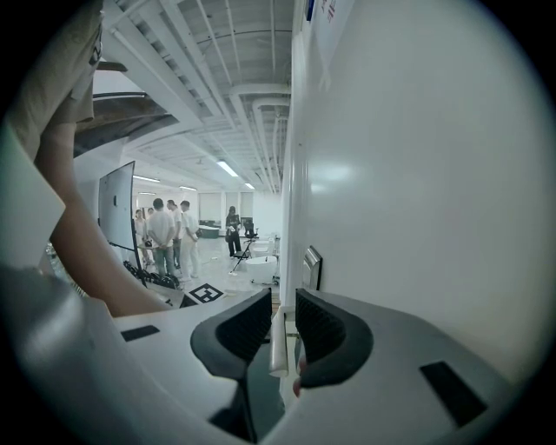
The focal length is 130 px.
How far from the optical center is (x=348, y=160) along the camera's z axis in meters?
0.11

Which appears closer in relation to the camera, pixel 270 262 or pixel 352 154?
pixel 352 154

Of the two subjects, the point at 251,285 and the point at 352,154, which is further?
the point at 251,285

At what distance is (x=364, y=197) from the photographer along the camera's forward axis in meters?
0.09

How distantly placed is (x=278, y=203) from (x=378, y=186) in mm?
4095

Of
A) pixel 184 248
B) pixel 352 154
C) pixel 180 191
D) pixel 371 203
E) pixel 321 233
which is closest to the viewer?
pixel 371 203

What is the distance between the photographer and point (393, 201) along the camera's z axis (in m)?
0.06

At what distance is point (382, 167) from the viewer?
67 mm

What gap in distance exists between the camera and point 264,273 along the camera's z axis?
2519mm

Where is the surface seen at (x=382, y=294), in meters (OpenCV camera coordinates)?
(0.065, 0.045, 0.063)

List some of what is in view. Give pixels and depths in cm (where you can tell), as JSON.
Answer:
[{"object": "handle", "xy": [279, 340], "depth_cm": 15.0}, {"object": "plate", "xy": [312, 266]}]

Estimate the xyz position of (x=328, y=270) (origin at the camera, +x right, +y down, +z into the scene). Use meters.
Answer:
(0.064, 0.062, 0.156)

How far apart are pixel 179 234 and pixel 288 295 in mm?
2628

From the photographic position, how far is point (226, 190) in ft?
12.87

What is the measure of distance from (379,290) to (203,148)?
2775 millimetres

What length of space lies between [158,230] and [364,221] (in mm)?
2696

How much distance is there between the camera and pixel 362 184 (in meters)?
0.09

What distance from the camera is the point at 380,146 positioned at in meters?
0.07
